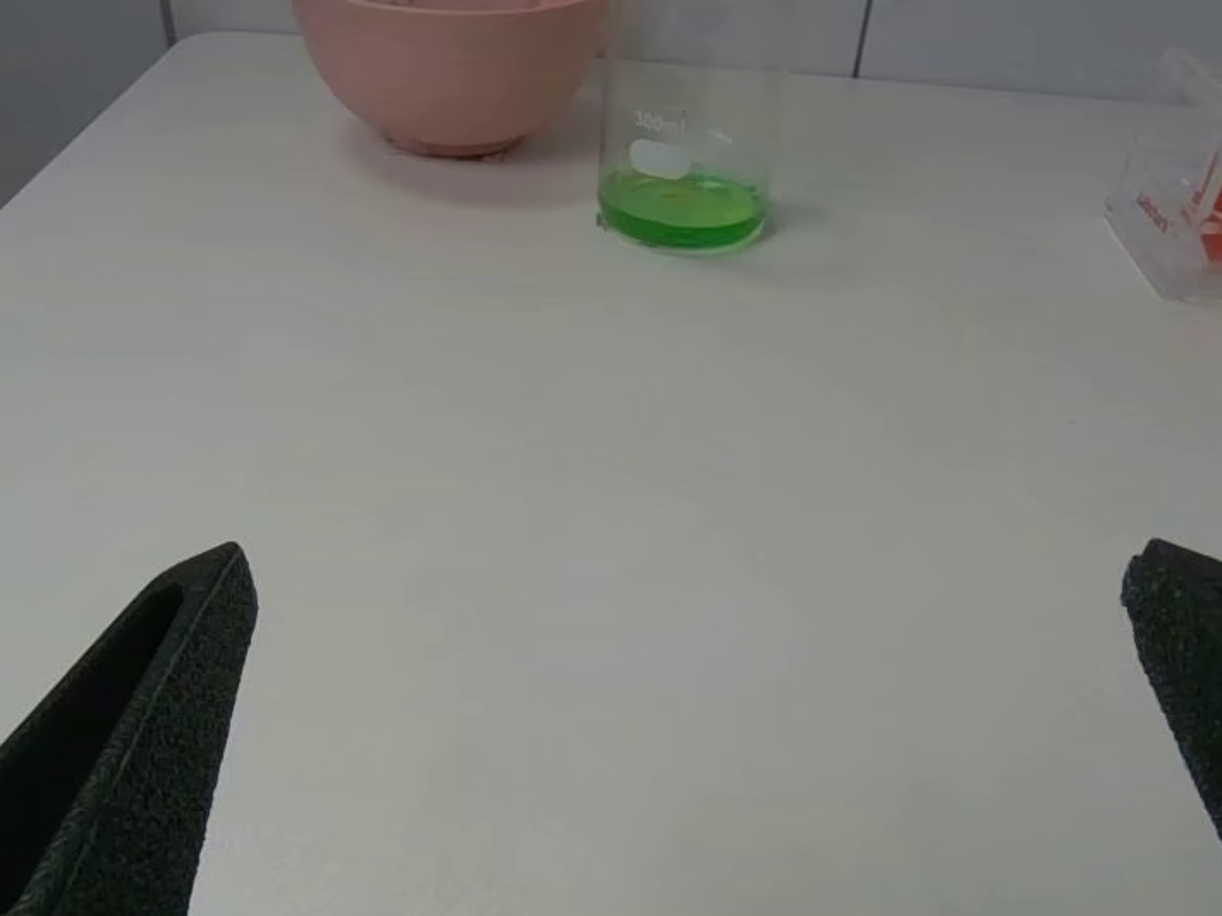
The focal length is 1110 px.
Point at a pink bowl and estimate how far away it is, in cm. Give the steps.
Location: (458, 71)
Opposite edges: (323, 79), (581, 79)
Size in the image = 581 − 323 = 258 px
Real size ≈ 11.6 cm
Depth = focal length × real size / size in the image = 1110 × 11.6 / 258 = 49.9 cm
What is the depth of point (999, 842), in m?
0.26
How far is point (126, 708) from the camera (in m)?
0.09
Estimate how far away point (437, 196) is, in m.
0.49
